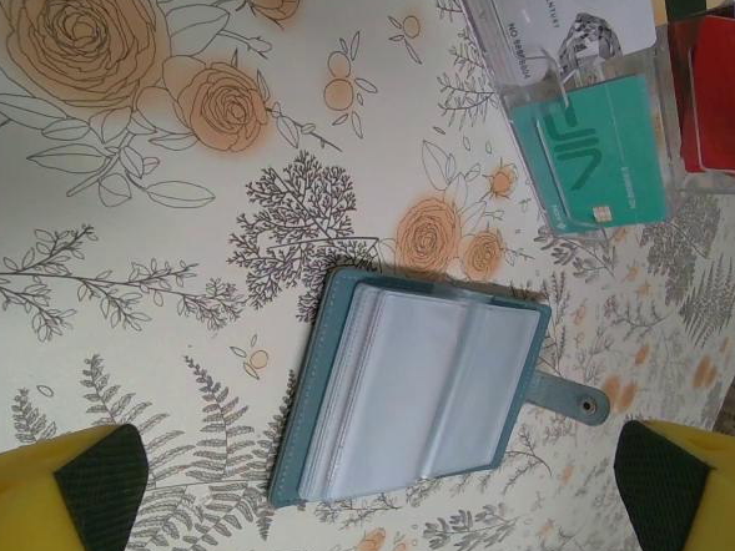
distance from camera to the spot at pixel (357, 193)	19 centimeters
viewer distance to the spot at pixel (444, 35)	20 centimeters
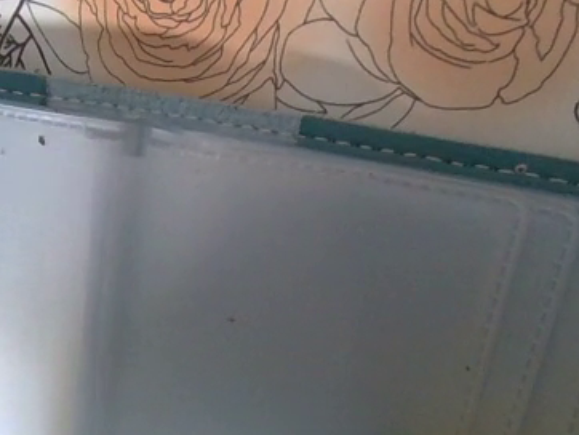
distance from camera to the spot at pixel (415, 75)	9 centimeters
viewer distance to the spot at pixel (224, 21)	9 centimeters
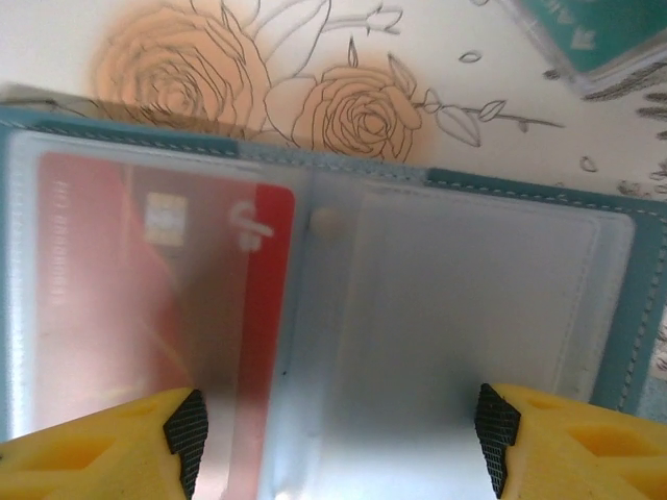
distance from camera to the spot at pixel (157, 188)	8 centimeters
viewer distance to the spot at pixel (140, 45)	9 centimeters
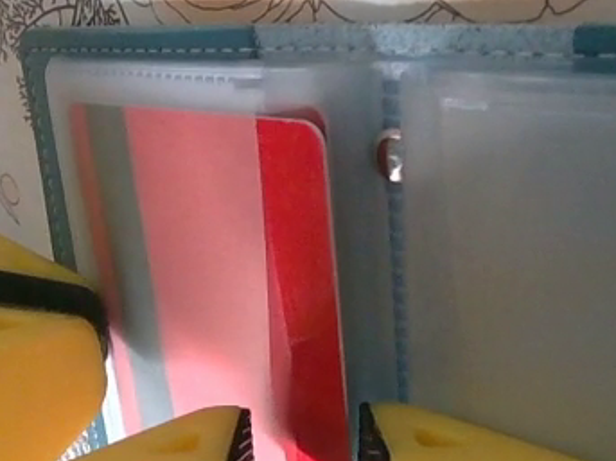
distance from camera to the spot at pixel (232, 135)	10 centimeters
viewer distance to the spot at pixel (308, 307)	10 centimeters
